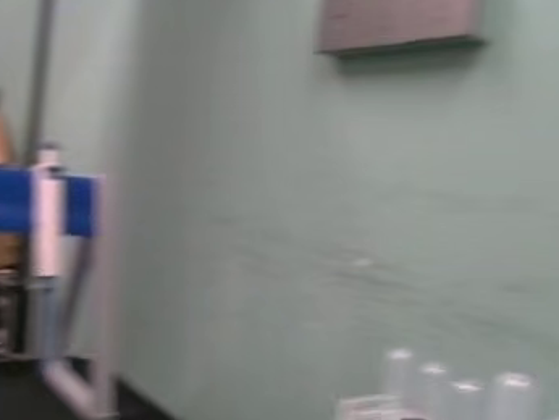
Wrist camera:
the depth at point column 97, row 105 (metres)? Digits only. 1.607
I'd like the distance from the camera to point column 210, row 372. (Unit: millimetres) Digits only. 1166
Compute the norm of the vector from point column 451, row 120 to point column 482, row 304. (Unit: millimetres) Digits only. 227
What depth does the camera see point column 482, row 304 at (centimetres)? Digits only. 75.6
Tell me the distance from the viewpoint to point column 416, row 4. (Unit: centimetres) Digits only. 81.2
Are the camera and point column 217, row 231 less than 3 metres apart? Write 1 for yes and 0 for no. 1
